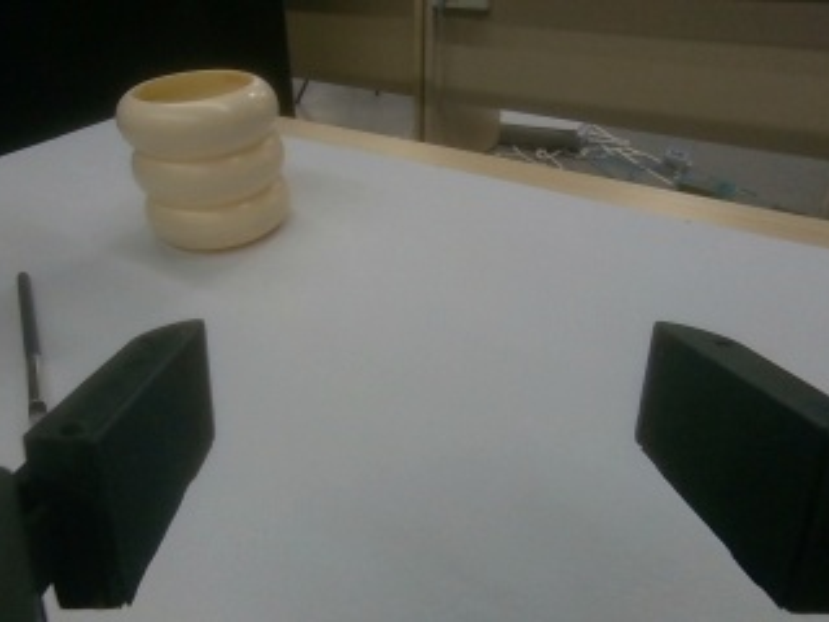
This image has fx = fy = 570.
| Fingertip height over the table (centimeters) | 12.0 |
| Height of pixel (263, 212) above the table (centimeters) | 2.0 |
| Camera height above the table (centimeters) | 19.3 |
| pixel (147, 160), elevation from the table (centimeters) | 6.1 |
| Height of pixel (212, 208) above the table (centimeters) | 3.2 |
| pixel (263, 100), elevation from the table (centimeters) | 9.0 |
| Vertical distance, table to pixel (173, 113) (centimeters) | 9.2 |
